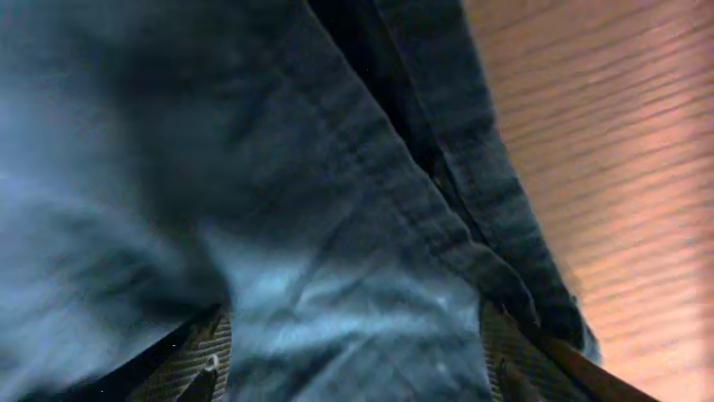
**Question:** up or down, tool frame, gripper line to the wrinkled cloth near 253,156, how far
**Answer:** up by 42 mm

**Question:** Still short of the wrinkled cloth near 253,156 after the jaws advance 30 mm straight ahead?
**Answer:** no

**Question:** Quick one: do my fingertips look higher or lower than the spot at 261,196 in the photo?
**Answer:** lower

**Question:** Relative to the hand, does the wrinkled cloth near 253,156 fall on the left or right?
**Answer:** left

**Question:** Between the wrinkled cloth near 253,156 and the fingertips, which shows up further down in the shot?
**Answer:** the fingertips

